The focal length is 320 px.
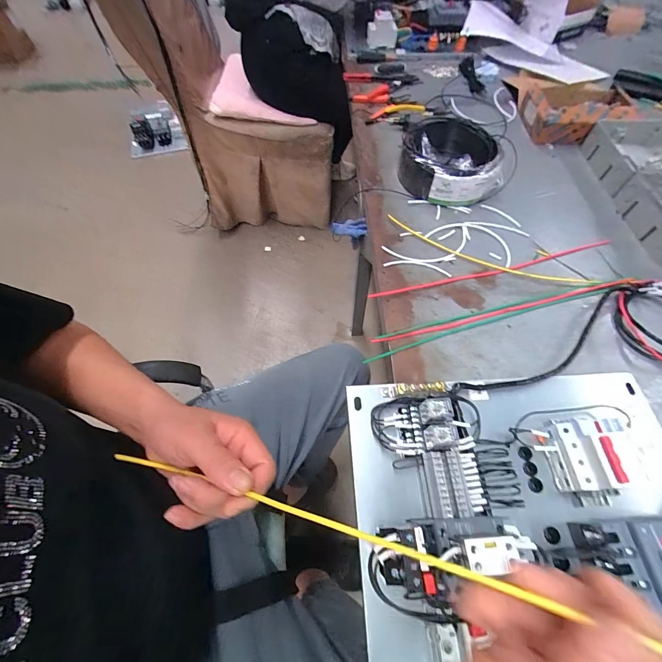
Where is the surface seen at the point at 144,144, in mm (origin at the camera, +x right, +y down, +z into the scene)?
(-978, -978, 1670)

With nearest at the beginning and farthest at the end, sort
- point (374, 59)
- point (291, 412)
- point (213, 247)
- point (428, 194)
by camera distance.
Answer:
point (291, 412)
point (428, 194)
point (374, 59)
point (213, 247)

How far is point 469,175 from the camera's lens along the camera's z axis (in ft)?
1.904

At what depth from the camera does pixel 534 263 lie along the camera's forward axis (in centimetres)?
55.6

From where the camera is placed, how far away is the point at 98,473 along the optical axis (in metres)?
0.317

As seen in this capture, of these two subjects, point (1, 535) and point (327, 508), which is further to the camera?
point (327, 508)

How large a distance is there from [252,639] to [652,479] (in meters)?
0.529

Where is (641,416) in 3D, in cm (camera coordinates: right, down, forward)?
(41.8, 11.6, 42.9)

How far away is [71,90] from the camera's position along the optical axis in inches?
75.95

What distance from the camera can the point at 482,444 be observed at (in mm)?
402

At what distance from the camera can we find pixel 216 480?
251 mm

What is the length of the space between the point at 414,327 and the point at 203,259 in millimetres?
1177

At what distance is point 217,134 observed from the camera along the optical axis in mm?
1087

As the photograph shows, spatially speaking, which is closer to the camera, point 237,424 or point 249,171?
point 237,424

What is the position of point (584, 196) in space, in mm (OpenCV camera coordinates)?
(538, -284, 676)

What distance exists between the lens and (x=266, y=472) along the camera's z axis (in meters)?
0.269

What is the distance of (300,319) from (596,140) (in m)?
0.954

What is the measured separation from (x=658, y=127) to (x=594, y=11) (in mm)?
621

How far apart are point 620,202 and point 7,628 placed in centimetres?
96.6

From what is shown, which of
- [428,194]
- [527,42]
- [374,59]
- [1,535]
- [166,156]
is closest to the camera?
[1,535]

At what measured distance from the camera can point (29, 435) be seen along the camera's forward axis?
243 millimetres

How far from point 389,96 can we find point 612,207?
559 mm

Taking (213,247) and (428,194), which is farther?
(213,247)
